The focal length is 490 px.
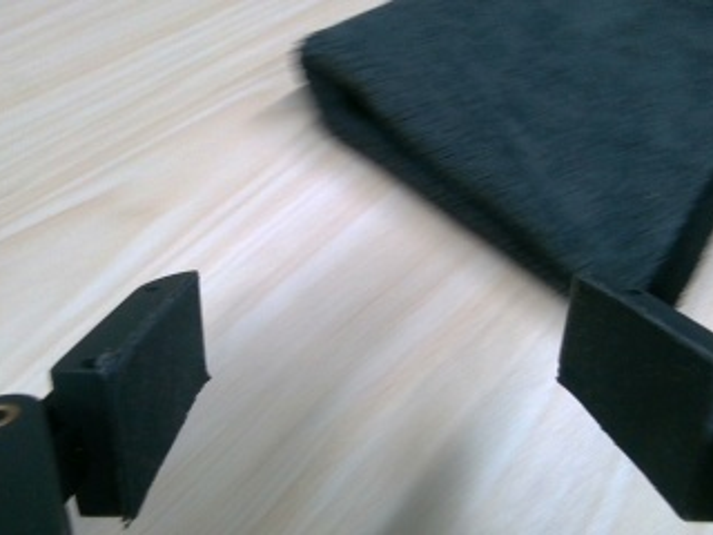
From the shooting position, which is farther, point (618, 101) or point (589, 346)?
point (618, 101)

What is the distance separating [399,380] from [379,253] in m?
0.044

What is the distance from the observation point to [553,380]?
145mm

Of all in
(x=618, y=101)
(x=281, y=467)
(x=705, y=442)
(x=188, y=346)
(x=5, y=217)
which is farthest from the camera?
(x=618, y=101)

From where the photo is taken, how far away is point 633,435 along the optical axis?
8.1 cm

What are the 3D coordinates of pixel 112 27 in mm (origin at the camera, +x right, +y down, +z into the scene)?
(-111, -109, 216)

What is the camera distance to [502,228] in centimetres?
16.5

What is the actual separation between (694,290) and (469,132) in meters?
0.094

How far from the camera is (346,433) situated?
0.433 ft

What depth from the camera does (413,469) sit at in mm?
128

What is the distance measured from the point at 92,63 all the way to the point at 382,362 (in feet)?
0.579

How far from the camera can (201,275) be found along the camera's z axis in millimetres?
153

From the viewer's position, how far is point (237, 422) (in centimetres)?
13.1

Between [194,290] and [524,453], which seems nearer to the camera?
[194,290]

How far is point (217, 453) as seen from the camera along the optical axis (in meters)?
0.126

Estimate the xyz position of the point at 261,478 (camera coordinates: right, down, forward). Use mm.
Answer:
(-25, 54, 124)

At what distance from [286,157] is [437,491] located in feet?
0.409
